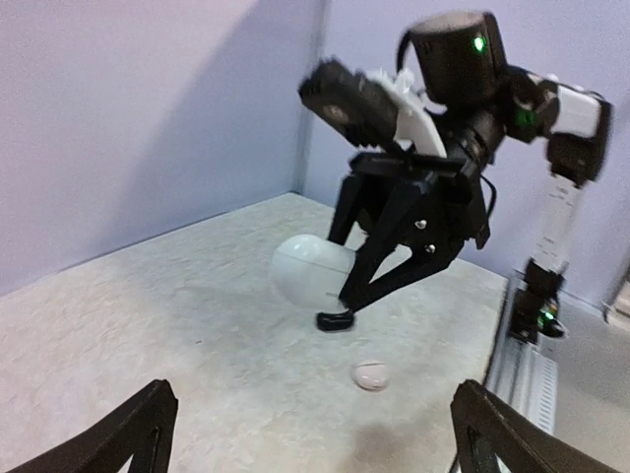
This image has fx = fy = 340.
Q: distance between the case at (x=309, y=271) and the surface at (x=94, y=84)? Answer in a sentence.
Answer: The distance separating the case at (x=309, y=271) and the surface at (x=94, y=84) is roughly 58.1 centimeters.
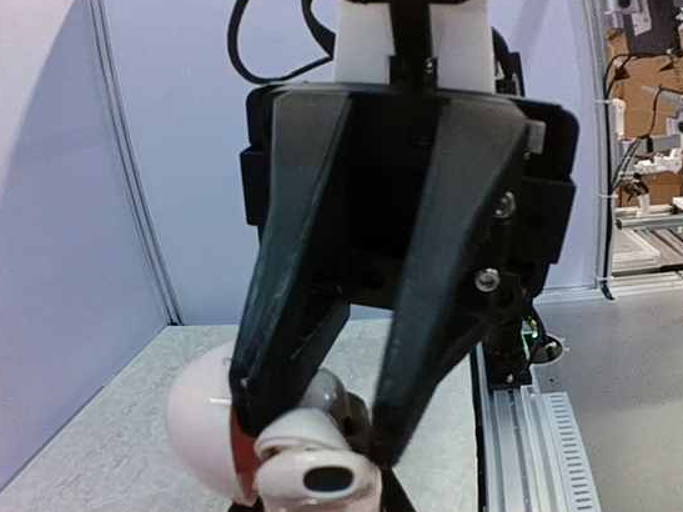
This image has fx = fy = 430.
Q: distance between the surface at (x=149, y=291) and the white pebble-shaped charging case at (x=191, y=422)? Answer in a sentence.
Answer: The distance separating the surface at (x=149, y=291) and the white pebble-shaped charging case at (x=191, y=422) is roughly 101.4 centimeters.
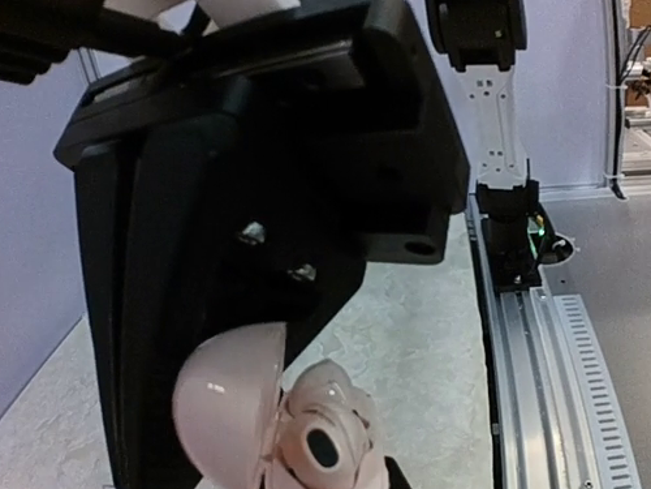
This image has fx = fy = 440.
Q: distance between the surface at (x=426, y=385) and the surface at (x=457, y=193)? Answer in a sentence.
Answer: The distance separating the surface at (x=426, y=385) and the surface at (x=457, y=193) is roughly 41.2 centimeters.
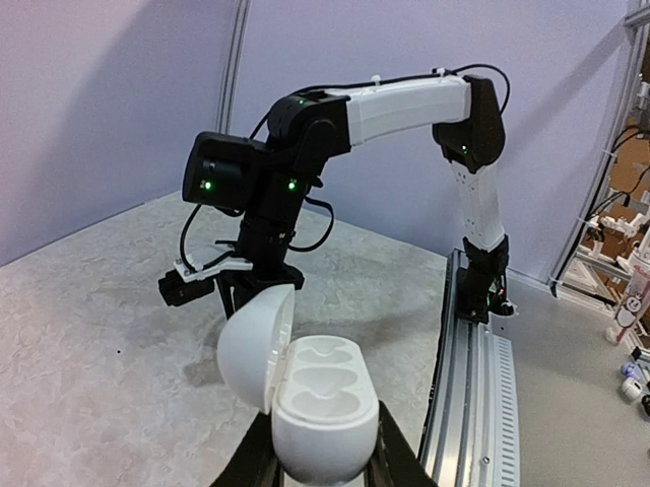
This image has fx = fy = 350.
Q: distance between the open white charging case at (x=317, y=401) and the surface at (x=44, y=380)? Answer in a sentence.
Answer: The distance separating the open white charging case at (x=317, y=401) and the surface at (x=44, y=380) is roughly 42.0 centimeters.
